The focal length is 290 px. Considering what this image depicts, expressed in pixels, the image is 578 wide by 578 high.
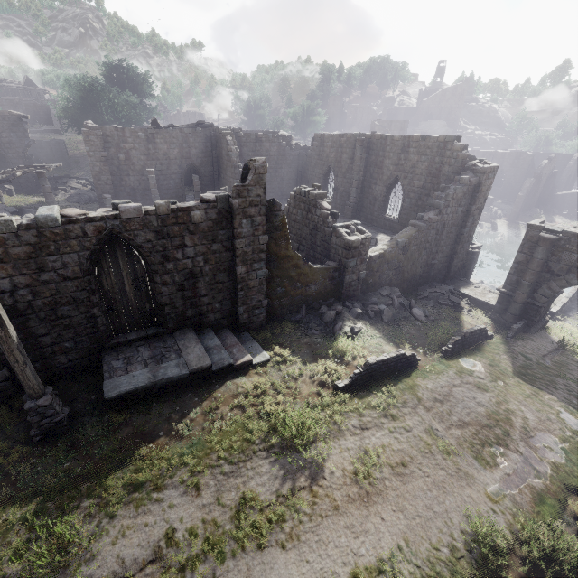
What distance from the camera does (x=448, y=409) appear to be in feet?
31.3

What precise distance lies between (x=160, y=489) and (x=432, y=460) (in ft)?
23.0

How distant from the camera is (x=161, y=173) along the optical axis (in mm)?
25953

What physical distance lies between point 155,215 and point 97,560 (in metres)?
8.35

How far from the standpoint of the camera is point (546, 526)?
270 inches

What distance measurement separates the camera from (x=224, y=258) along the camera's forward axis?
1096 centimetres

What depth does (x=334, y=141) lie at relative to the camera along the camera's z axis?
26812mm

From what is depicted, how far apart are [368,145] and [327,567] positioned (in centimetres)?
2532

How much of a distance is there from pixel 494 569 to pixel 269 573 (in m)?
4.69

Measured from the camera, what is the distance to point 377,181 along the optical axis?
23.6 m

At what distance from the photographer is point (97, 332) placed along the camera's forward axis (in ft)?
32.3

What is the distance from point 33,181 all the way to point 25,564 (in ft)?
107

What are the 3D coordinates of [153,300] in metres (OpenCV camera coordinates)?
(-4.93, 0.41, 10.55)

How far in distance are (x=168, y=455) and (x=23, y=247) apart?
22.1ft

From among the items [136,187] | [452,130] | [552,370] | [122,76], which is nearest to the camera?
[552,370]

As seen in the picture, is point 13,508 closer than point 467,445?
Yes

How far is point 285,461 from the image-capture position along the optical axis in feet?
24.5

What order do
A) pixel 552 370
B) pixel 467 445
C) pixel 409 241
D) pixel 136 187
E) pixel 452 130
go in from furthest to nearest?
pixel 452 130, pixel 136 187, pixel 409 241, pixel 552 370, pixel 467 445

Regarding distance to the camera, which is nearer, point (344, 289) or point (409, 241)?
point (344, 289)

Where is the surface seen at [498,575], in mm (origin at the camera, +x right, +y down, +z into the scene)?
(4337, 5922, 5969)

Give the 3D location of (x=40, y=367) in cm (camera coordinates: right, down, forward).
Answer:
(-796, 250, 925)

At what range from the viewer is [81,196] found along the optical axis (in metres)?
27.1

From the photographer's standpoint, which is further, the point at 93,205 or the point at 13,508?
the point at 93,205
